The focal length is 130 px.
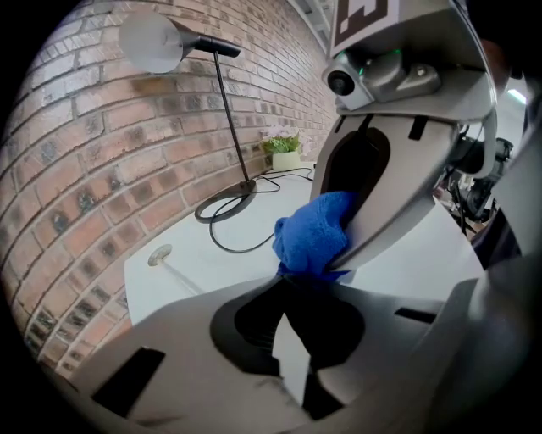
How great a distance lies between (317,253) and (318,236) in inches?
0.46

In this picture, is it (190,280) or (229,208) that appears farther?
(229,208)

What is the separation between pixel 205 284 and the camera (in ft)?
0.43

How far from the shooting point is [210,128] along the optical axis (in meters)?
0.31

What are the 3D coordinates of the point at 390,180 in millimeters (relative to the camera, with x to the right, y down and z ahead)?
(58, -16, 54)

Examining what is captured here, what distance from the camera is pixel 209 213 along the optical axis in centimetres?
29.4

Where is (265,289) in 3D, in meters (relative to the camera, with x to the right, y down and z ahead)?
(-0.009, 0.044, 0.066)

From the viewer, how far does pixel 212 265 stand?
0.515 feet

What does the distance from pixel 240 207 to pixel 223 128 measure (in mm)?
283

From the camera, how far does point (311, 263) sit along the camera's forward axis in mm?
79

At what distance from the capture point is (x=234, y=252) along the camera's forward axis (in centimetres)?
16.6

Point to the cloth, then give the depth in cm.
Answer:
[312,238], 7.6 cm

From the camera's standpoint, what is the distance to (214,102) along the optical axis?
0.954 ft

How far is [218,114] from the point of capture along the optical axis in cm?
31.5

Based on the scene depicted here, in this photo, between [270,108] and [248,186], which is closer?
[248,186]

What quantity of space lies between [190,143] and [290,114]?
63.7cm

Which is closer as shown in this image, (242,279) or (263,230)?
(242,279)

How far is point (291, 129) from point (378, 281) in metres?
0.59
